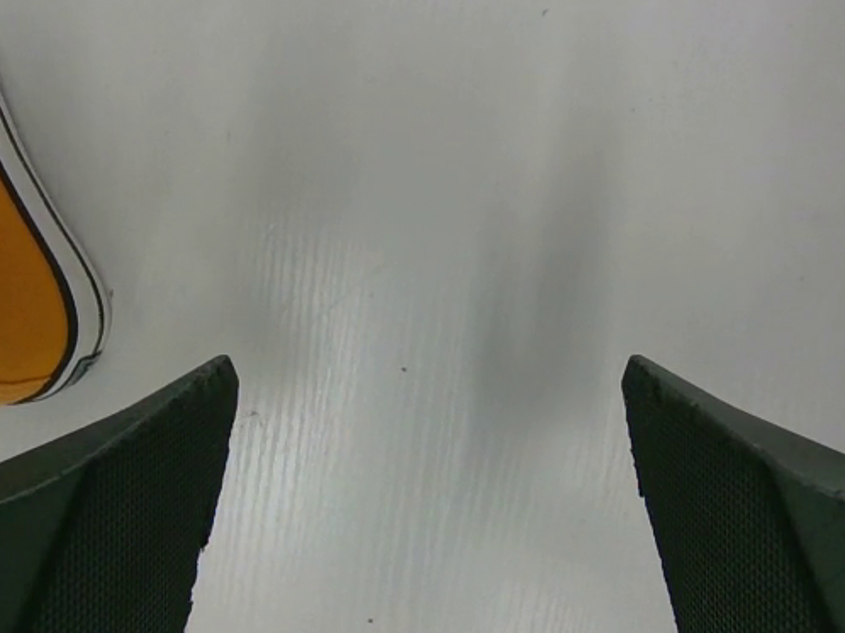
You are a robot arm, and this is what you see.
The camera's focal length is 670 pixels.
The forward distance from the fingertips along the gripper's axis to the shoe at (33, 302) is 8 cm.
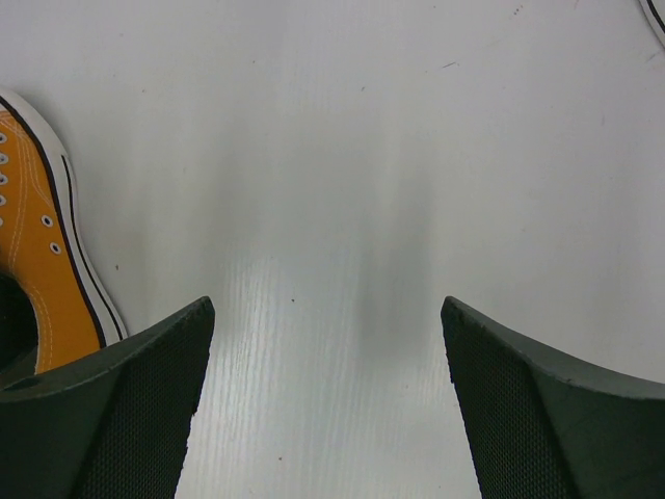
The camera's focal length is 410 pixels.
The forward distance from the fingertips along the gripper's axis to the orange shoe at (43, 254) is 8 cm.
